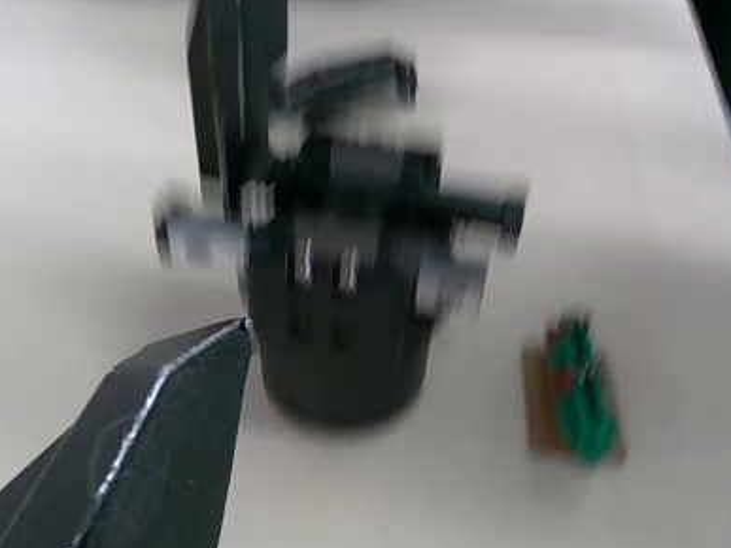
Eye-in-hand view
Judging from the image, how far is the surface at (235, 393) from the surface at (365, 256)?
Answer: approximately 7.7 cm
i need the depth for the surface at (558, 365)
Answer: approximately 21.9 cm
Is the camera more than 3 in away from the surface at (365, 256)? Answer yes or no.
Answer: yes
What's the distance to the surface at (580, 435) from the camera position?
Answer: approximately 20.0 cm
